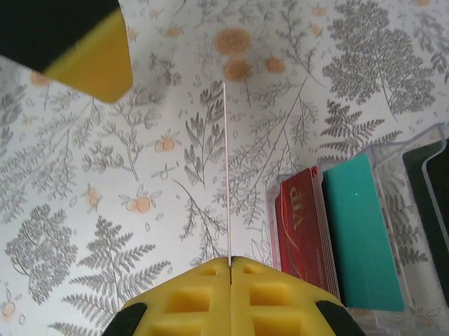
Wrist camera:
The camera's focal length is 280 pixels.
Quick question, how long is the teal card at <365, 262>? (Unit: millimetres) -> Approx. 83 millimetres.
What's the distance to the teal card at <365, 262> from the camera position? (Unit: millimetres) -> Approx. 150 millimetres.
